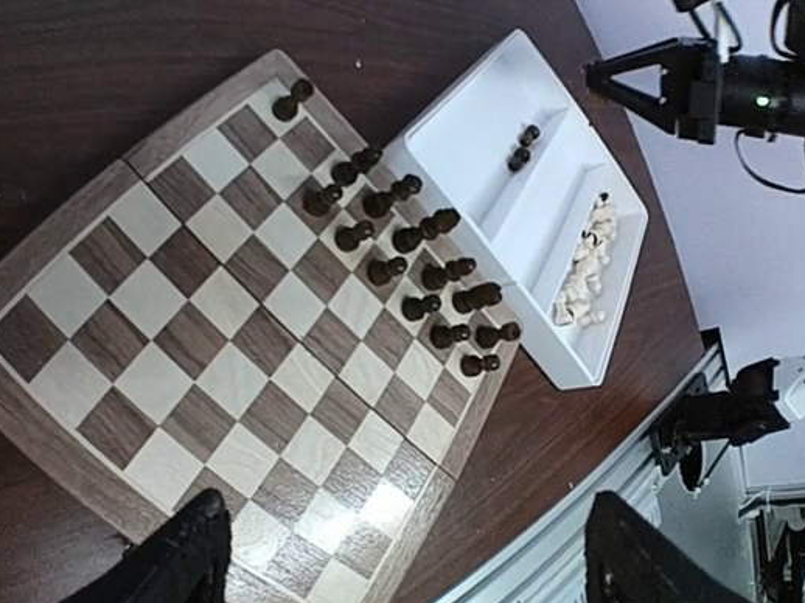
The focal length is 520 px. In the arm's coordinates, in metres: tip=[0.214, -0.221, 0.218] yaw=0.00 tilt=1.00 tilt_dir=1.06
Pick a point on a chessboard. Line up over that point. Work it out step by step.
Chessboard: at (184, 336)
Going straight down, the gripper lands at: (184, 472)
Error right in the image ≈ -0.008 m
Error up in the image ≈ 0.069 m
Image right, in the arm's axes = (cos(yaw), sin(yaw)) = (cos(0.00), sin(0.00)) = (1.000, 0.000)
Image up, in the arm's axes = (-sin(yaw), cos(yaw)) = (0.000, 1.000)
Move = error right × image right + error up × image up = -0.008 × (1.000, 0.000) + 0.069 × (0.000, 1.000) = (-0.008, 0.069) m
New position = tip + move = (0.214, -0.221) + (-0.008, 0.069) = (0.206, -0.152) m
Length of the move = √((-0.008)² + 0.069²) = 0.069 m
Lined up already (within 0.02 m)? 0.069 ≥ 0.02, so no
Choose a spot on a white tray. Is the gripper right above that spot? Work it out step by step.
White tray: at (526, 216)
Going straight down, the gripper lands at: (184, 472)
Error right in the image ≈ 0.288 m
Error up in the image ≈ 0.235 m
Image right, in the arm's axes = (cos(yaw), sin(yaw)) = (cos(0.00), sin(0.00)) = (1.000, 0.000)
Image up, in the arm's axes = (-sin(yaw), cos(yaw)) = (0.000, 1.000)
Move = error right × image right + error up × image up = 0.288 × (1.000, 0.000) + 0.235 × (0.000, 1.000) = (0.288, 0.235) m
New position = tip + move = (0.214, -0.221) + (0.288, 0.235) = (0.502, 0.014) m
Length of the move = √(0.288² + 0.235²) = 0.372 m
Lined up (within 0.02 m)? 0.372 ≥ 0.02, so no
